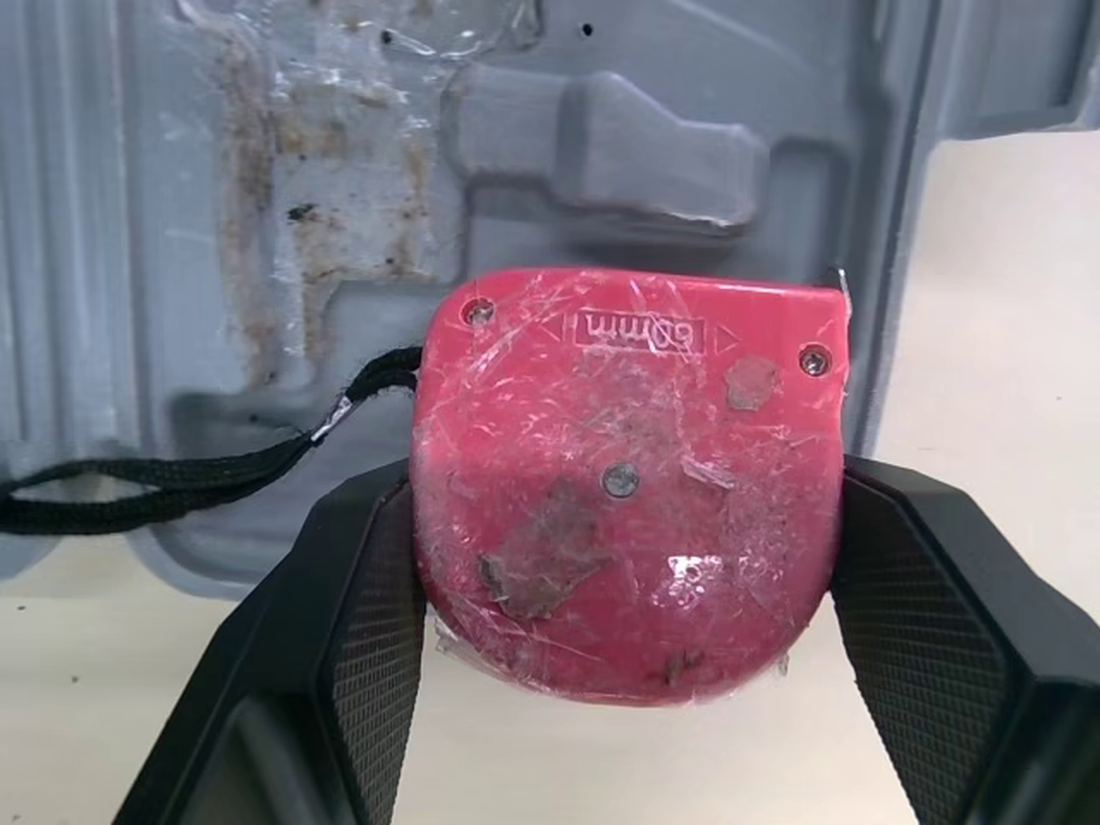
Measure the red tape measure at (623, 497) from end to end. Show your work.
Actual size ≈ 5.5 cm
Opposite edges: (611, 701), (638, 272)
Size in the image = sqrt((638 - 611)^2 + (701 - 272)^2) = 430 px
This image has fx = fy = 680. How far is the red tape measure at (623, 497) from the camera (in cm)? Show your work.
Depth = focal length * actual size / size in the image = 680 * 5.5 / 430 = 8.7 cm
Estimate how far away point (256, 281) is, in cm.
10.7
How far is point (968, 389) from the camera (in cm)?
13.3
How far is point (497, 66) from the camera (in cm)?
10.5
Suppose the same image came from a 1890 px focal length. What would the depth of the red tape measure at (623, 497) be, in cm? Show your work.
Depth = focal length * actual size / size in the image = 1890 * 5.5 / 430 = 24.2 cm
